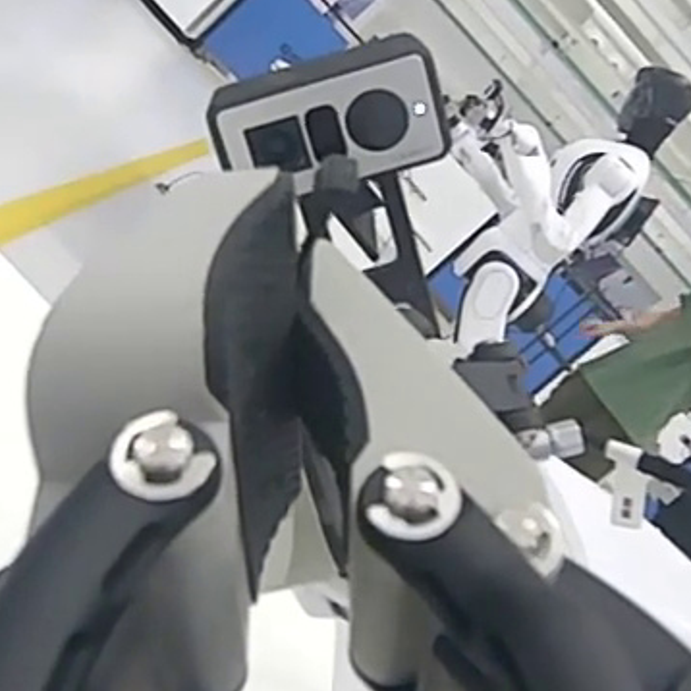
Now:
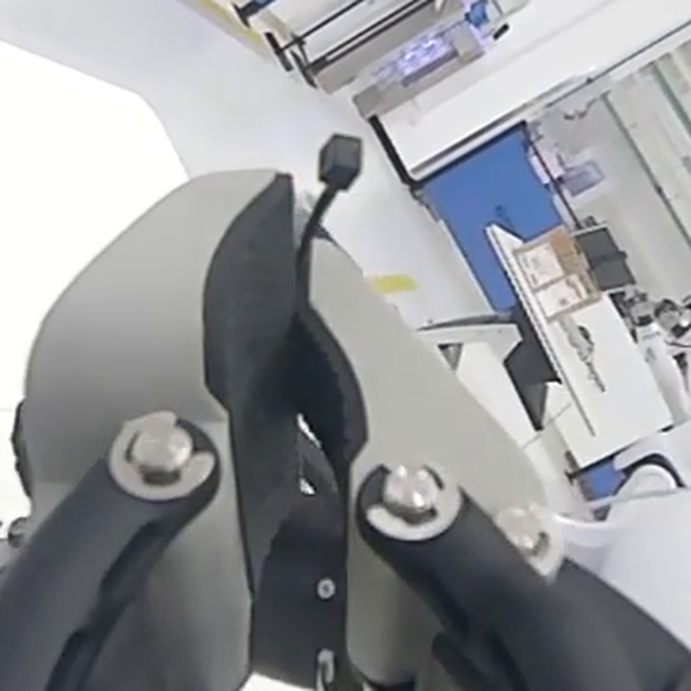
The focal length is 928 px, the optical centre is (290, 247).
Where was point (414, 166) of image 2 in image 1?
[188, 25]
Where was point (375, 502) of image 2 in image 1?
on the gripper
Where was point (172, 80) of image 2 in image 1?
out of view
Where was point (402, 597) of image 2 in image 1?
on the gripper
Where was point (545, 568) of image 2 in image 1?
on the gripper
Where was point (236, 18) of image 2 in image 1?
out of view
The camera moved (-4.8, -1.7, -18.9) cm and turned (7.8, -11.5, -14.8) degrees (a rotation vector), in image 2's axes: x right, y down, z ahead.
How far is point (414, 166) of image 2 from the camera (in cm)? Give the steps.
Same point in image 1: (188, 25)
Lens distortion: small
Corrected for the turn = (188, 25) rotated by (-7.8, 11.5, 14.8) degrees = (416, 159)
Parallax in y = 159 - 166 = -7 px, too small to triangulate
Depth ≈ 542.7 cm
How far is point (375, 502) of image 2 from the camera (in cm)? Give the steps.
Same point in image 1: it moves with the camera, so can't triangulate
Depth ≈ 8.8 cm
